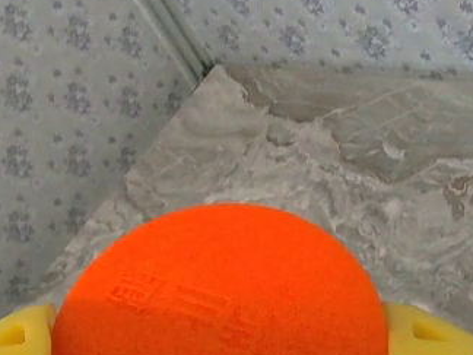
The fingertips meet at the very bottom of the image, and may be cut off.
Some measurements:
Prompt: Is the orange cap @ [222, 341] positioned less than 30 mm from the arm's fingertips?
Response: yes

